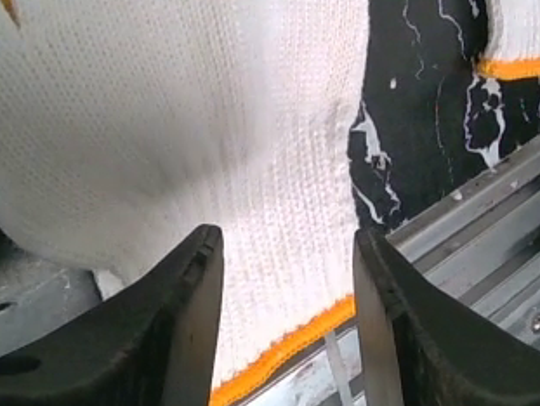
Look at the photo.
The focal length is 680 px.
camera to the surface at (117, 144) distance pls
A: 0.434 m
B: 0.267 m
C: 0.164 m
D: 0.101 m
C
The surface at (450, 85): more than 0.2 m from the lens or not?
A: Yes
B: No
A
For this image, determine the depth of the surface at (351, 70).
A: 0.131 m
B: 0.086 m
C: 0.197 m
C
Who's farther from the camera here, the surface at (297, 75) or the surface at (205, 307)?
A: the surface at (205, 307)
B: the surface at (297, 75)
B
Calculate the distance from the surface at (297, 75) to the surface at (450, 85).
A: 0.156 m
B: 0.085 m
B
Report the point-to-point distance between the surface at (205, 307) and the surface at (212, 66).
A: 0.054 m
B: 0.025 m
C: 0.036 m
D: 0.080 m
D
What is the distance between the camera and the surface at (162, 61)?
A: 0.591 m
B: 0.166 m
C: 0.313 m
B
